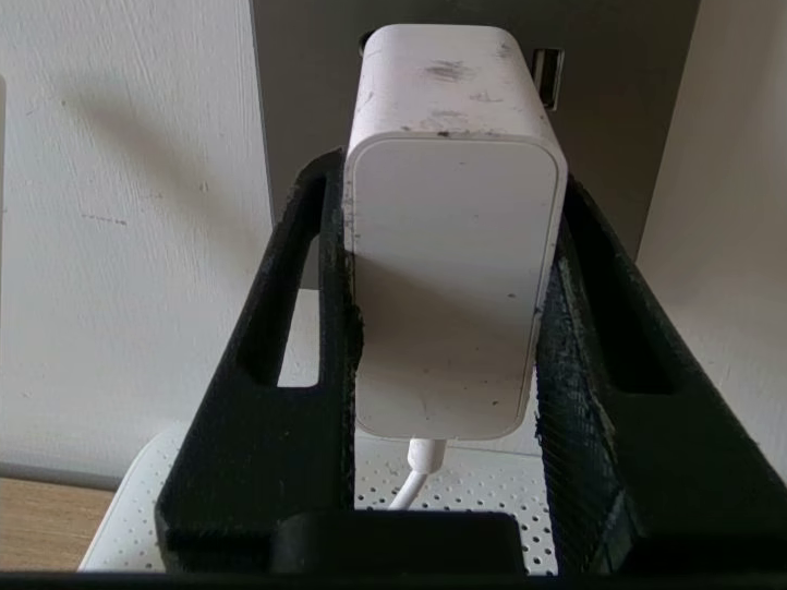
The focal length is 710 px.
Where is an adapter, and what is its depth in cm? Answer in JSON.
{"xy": [452, 241], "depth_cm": 10.2}
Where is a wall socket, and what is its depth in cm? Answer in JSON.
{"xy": [614, 76], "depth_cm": 13.2}
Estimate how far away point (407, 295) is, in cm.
10.7
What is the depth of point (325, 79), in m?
0.139
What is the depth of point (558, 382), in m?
0.096
